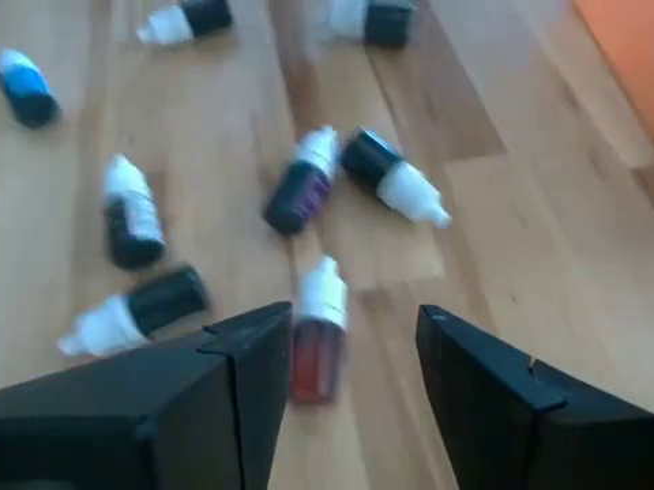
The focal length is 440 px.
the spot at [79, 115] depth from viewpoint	21 centimetres.
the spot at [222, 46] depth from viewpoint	23 centimetres.
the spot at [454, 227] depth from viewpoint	17 centimetres.
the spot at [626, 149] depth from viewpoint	19 centimetres.
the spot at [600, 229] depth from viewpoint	17 centimetres.
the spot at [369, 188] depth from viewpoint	18 centimetres.
